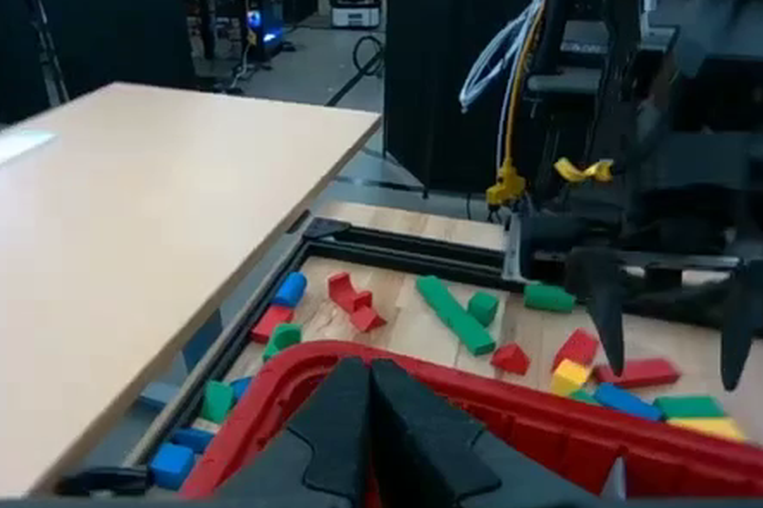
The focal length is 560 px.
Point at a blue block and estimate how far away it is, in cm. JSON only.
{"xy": [174, 460], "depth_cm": 52.6}
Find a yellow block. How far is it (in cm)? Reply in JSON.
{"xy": [572, 374], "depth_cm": 60.8}
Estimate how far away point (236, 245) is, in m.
0.792
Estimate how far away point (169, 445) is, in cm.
54.3
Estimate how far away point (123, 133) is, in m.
1.151
